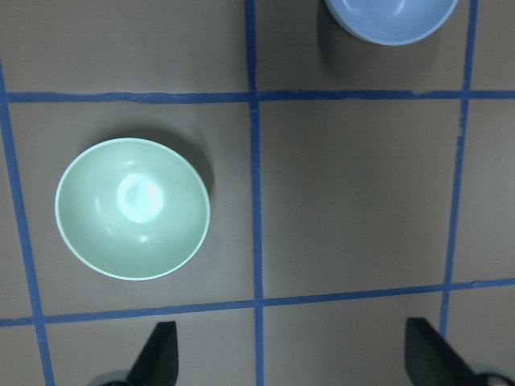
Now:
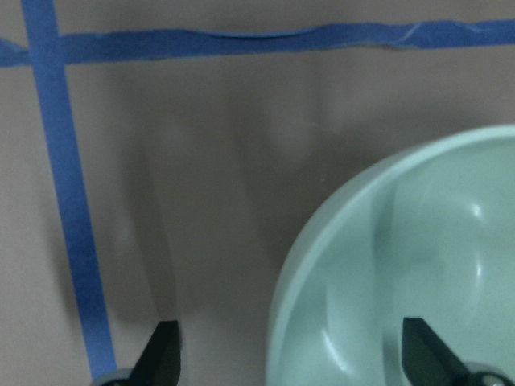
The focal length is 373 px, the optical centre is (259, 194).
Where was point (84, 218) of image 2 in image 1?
[16, 158]
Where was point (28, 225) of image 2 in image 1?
out of view
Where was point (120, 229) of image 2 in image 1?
[29, 164]
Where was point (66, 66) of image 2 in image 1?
[10, 102]
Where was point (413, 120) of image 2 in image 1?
[151, 131]
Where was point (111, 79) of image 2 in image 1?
[27, 107]
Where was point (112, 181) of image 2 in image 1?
[26, 145]
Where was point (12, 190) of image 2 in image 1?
out of view
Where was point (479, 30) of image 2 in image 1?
[180, 96]
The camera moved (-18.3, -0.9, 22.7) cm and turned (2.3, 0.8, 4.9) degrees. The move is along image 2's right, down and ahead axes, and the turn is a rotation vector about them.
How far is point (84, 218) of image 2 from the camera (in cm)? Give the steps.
Same point in image 1: (16, 158)
Lens distortion: small
Without the rotation = (16, 158) rotated by (-2.3, -0.8, -4.9) degrees = (7, 194)
Shift in x = 7 − 84 = -77 px
Pixels from centre = 7 − 259 = -252 px
Depth = (focal length × move right − pixels from centre × move ahead) ÷ shift = (373 × (-18.3) − (-252) × 22.7) ÷ (-77) = (-6825.9 − (-5720.4)) ÷ (-77) = -1105.5 ÷ (-77) = 14.4 cm
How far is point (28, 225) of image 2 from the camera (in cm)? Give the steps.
Same point in image 1: out of view, so can't triangulate
Depth ≈ 13.6 cm
